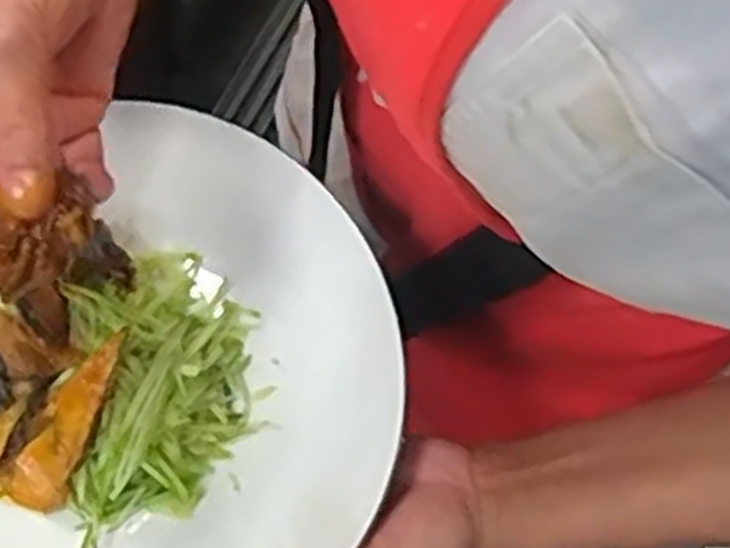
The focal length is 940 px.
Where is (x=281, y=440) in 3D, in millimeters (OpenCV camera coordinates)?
(-37, 74, 418)

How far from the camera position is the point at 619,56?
0.723 ft

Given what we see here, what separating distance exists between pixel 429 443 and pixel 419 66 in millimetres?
202

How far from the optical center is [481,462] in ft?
1.37

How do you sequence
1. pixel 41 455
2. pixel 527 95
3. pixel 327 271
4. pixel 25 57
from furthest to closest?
pixel 327 271, pixel 41 455, pixel 25 57, pixel 527 95

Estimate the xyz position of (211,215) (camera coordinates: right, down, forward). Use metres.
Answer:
(-0.073, -0.027, 0.443)

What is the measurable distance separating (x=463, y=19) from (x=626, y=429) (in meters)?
0.22

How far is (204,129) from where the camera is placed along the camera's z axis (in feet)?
1.45

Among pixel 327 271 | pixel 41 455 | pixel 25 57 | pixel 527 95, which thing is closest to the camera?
pixel 527 95

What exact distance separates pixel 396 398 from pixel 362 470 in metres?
0.03

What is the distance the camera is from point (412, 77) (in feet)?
0.87

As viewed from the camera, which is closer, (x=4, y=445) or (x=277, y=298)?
(x=4, y=445)

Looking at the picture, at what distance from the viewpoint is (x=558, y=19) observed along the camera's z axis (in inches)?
8.85

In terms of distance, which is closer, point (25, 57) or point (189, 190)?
point (25, 57)

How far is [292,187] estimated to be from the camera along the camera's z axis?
0.44m

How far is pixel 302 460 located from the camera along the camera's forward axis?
1.349 feet

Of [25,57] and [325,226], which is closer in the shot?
[25,57]

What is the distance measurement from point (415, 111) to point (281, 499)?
0.20 meters

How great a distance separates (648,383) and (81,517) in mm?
279

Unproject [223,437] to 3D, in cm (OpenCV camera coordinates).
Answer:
(-6.4, 7.4, 42.2)

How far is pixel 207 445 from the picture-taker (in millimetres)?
419

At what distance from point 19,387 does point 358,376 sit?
14.8 cm

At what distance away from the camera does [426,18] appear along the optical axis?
0.25m
